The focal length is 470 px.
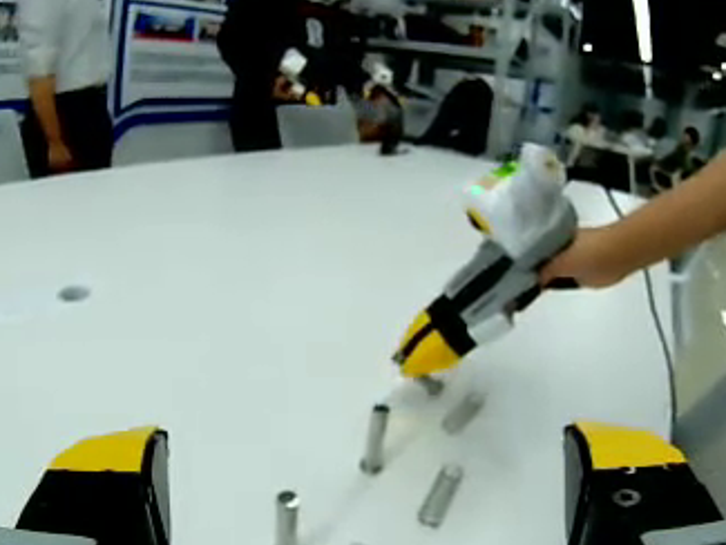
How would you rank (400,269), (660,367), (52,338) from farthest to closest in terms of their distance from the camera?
(400,269) → (660,367) → (52,338)

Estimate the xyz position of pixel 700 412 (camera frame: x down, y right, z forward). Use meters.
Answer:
(0.143, 0.314, 0.350)

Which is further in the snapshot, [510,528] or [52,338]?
[52,338]

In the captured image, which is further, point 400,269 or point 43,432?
point 400,269

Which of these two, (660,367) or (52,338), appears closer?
(52,338)

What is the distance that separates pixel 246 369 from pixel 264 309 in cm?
11.5

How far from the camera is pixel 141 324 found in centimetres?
45.0

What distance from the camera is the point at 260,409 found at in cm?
36.7

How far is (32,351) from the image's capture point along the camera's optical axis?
364 mm

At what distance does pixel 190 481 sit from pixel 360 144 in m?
1.661

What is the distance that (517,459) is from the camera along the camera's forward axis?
34.1cm

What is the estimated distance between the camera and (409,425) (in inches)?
14.70

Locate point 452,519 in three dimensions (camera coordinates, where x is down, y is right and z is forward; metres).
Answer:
(0.168, 0.059, 0.284)

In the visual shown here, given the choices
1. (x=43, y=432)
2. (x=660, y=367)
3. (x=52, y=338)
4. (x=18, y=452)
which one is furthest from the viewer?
(x=660, y=367)

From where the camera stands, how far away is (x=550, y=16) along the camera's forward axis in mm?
3061

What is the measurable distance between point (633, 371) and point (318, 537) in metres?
0.385

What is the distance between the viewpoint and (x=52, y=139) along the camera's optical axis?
112.8cm

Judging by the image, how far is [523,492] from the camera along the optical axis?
30.7 centimetres

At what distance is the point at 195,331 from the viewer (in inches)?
17.96

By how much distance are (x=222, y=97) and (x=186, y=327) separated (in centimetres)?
244.3

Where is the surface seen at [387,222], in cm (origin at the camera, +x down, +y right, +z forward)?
(-9.3, 4.6, 87.9)

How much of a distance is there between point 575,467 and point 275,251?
2.017 ft

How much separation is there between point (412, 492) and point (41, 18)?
1.426 meters
